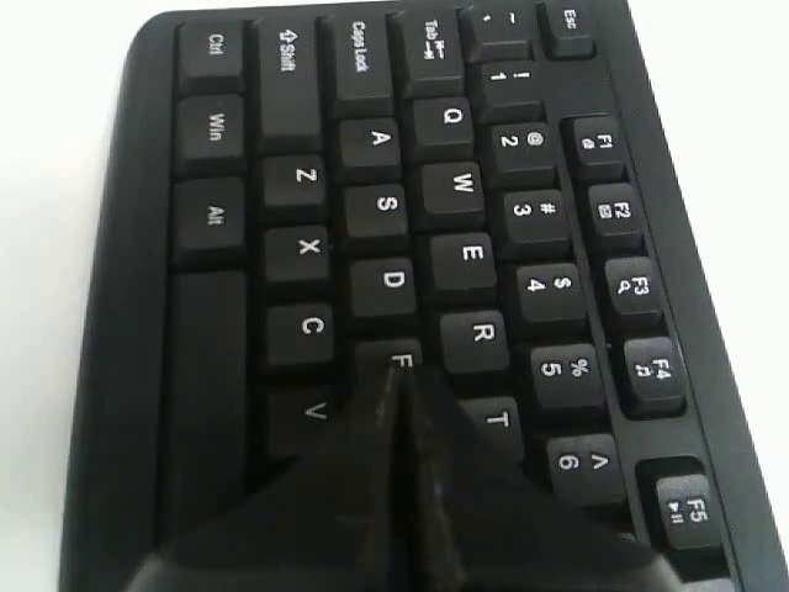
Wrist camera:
how much do we translate the arm in the plane normal to the approach direction to target the keyboard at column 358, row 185
[centimetres] Just the number. Positive means right and down.
Answer: -1.0, -4.2
How far forward must the end effector still travel before its fingertips draw even with the keyboard (centimetres)? Just the number.
Answer: 4.6
